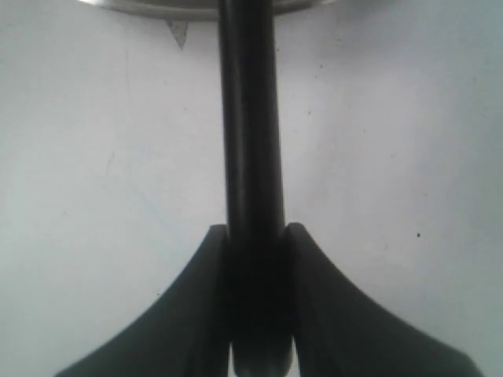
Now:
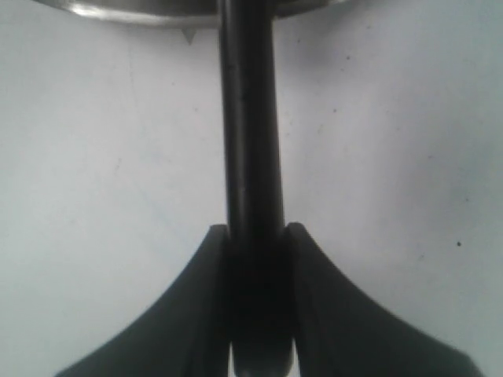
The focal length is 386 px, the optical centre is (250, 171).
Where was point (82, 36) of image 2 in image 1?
[81, 32]
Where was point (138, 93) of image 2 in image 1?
[134, 89]
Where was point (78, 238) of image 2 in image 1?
[69, 231]
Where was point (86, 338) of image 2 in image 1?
[72, 332]
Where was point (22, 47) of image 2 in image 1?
[20, 41]
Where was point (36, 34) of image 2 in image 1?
[35, 29]
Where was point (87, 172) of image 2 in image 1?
[80, 165]
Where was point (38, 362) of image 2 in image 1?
[22, 358]
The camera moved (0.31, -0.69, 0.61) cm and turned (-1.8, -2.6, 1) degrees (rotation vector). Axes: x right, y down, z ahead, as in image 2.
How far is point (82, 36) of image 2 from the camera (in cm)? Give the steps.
Same point in image 1: (81, 32)
Lens distortion: small
Corrected for the turn = (81, 32) rotated by (1.8, 2.6, -1) degrees = (97, 24)
Parallax in x = 97 - 82 = 15 px
Pixels from centre = 97 - 250 = -153 px
Depth = (focal length * move right - pixels from centre * move ahead) / parallax = (386 * 0.31 - (-153) * 0.61) / 15 = (119.66 - (-93.33)) / 15 = 212.99 / 15 = 14.2 cm
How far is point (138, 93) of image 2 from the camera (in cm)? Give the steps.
Same point in image 1: (134, 89)
Lens distortion: small
Corrected for the turn = (134, 89) rotated by (1.8, 2.6, -1) degrees = (151, 79)
Parallax in y = 79 - 93 = -14 px
Pixels from centre = 79 - 171 = -92 px
Depth = (focal length * move down - pixels from centre * move ahead) / parallax = (386 * (-0.69) - (-92) * 0.61) / (-14) = (-266.34 - (-56.12)) / (-14) = -210.22 / (-14) = 15.0 cm
